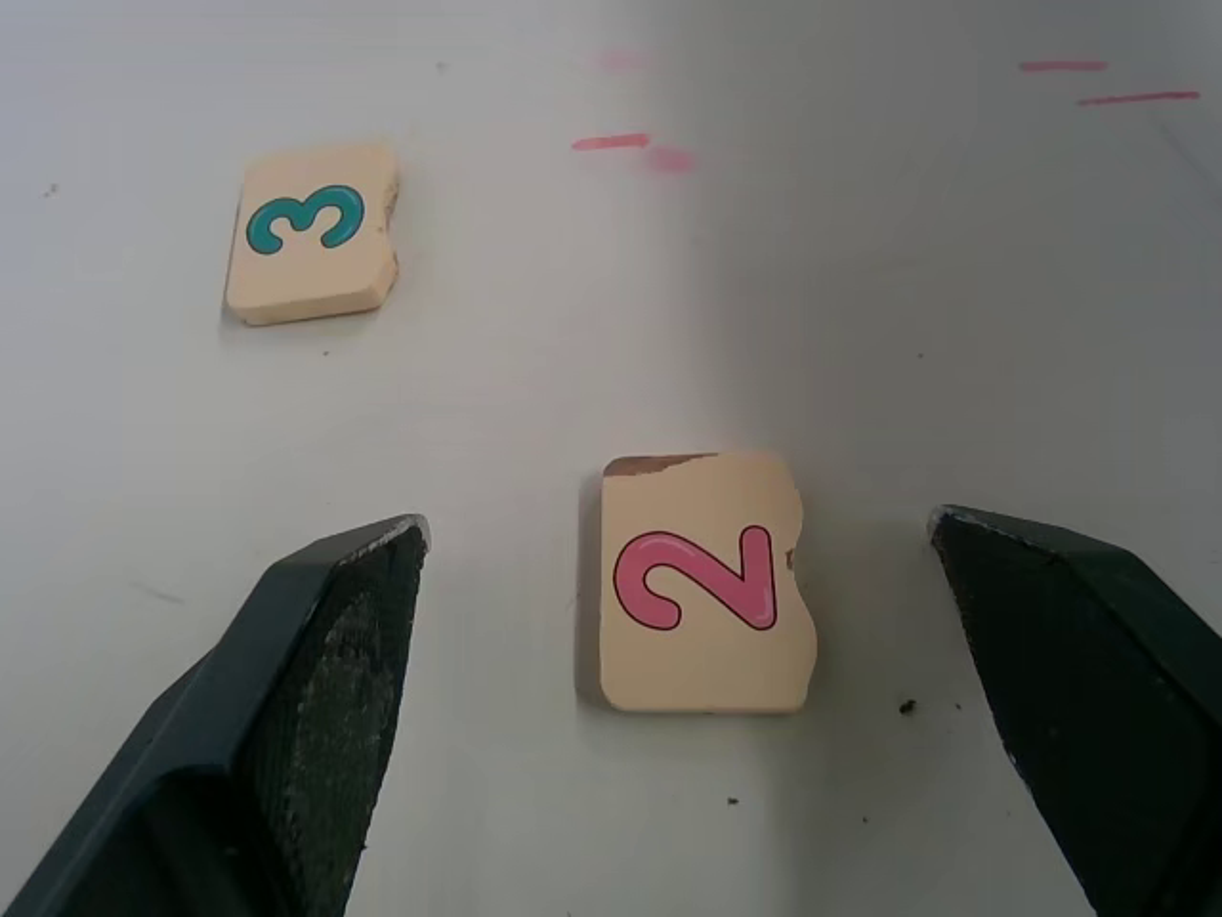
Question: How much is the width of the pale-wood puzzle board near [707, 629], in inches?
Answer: 1.0 inches

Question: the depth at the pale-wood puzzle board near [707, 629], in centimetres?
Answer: 9.9 centimetres

